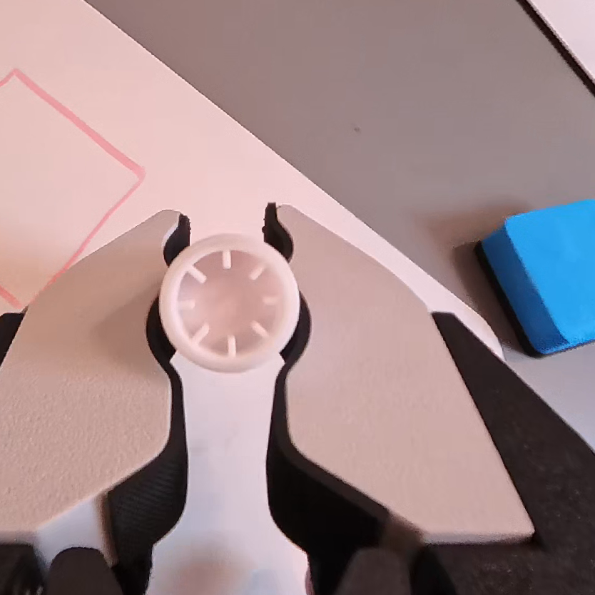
Question: Depth estimate for point (250,511), please. Give it in cm. Just the number.
Answer: 17.8

Question: Camera-to-point (533,153) range, in cm? Just the number.
Answer: 26.9

Question: Estimate the extra distance from the camera to point (222,95) compared with point (251,297). Give it in cm. Just the number.
Answer: 15.3

Question: How much distance separates the camera from point (277,409), in cm? Just the number.
Answer: 8.0

Question: how far is it point (533,153) to point (250,511)
Give it in cm. Just the number.
Answer: 19.8

Question: depth of point (435,136)
Give it in cm. Just the number.
Answer: 25.6

Question: What is the Euclidean distance between point (160,8) and point (435,136), in cm? Just the number.
Answer: 13.3

Question: Camera distance of point (160,8), in cm? Just the number.
Answer: 23.8

